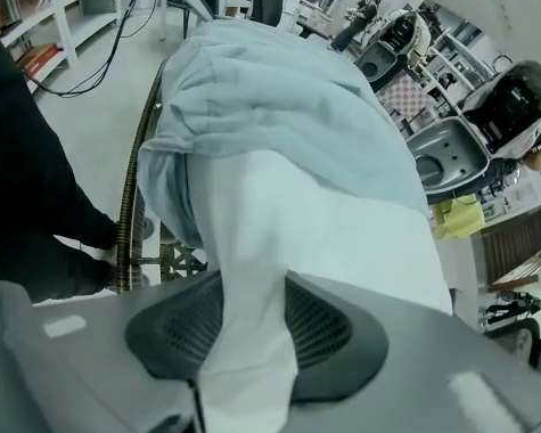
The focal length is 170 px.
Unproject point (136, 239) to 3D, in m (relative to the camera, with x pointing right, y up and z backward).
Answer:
(-0.171, -0.036, -0.186)

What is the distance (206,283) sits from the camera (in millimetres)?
95

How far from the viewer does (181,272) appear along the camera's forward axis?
20.2 centimetres

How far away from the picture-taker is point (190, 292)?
81 millimetres

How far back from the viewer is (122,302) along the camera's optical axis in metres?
0.057

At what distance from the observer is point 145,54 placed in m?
0.945

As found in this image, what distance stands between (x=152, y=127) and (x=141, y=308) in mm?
282

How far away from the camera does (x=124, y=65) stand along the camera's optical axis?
854 mm

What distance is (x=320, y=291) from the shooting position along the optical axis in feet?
0.285

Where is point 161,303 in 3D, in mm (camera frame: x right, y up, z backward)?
(-47, -40, -65)

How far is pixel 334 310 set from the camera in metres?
0.071

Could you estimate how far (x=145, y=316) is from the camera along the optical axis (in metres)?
0.055

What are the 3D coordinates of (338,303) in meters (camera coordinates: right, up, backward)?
(0.031, -0.040, -0.073)
